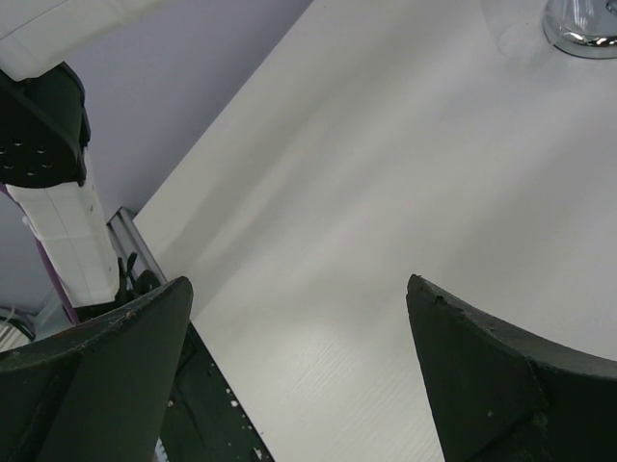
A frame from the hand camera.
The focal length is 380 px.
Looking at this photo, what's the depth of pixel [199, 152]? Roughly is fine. 71 cm
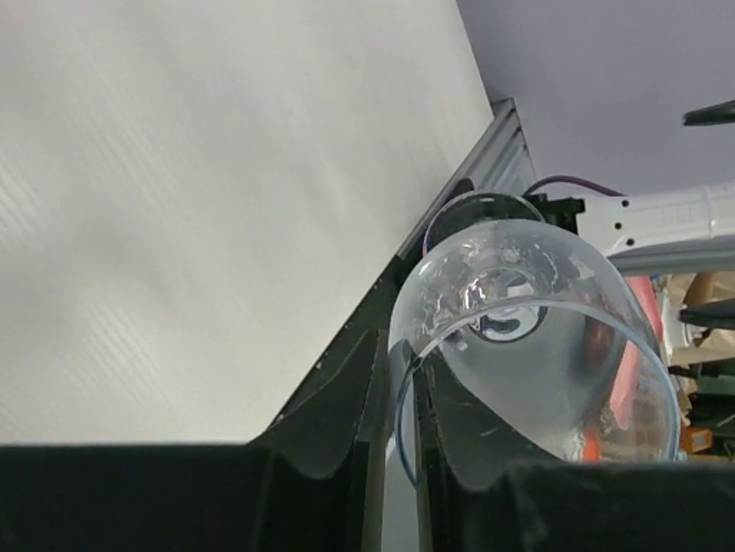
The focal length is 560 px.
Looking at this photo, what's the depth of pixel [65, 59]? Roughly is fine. 31 cm
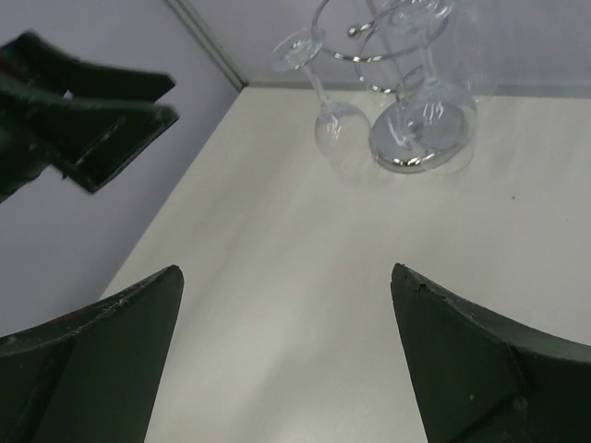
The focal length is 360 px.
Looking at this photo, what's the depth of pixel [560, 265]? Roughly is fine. 39 cm
